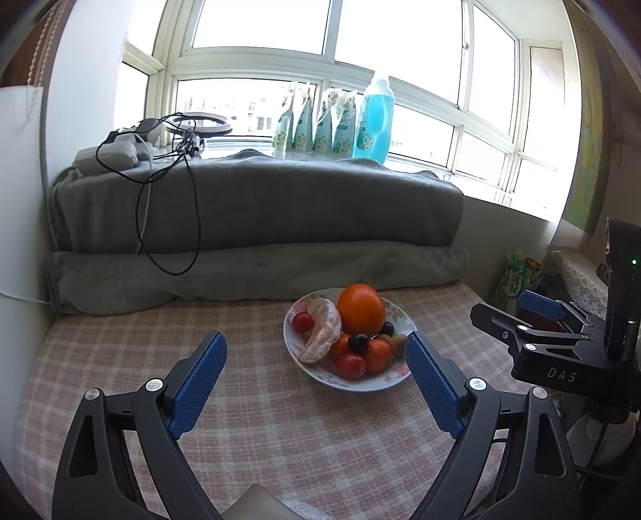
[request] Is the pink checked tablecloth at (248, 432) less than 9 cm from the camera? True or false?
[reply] false
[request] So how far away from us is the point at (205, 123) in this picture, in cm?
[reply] 73.8 cm
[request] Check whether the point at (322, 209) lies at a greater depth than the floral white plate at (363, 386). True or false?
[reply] true
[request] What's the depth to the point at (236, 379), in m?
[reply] 0.254 m
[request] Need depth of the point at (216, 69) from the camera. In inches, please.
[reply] 27.8 in
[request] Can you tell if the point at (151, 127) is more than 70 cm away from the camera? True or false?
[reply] false
